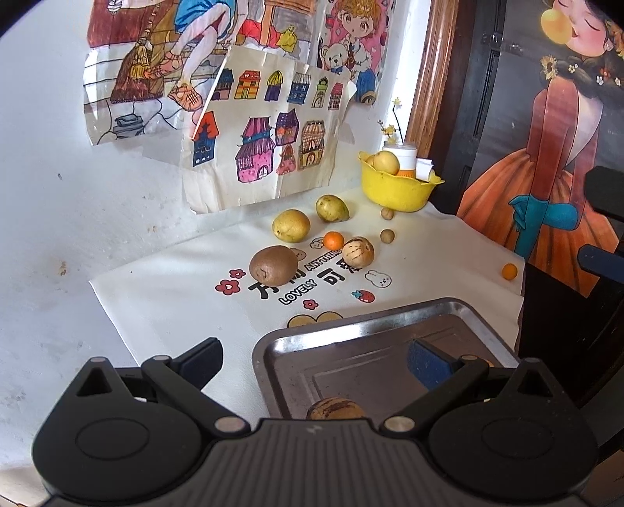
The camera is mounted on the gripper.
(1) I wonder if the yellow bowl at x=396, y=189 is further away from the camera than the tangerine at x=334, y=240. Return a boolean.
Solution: True
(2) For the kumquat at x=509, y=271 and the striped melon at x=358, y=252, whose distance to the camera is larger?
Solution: kumquat
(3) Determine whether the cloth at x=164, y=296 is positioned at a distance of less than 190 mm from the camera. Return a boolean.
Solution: False
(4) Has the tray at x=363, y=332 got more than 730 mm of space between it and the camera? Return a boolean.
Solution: False
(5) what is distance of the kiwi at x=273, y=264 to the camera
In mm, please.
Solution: 350
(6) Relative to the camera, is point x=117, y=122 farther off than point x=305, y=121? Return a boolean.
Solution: False
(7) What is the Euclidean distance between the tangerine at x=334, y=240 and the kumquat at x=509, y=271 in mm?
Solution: 370
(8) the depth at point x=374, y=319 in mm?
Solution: 327
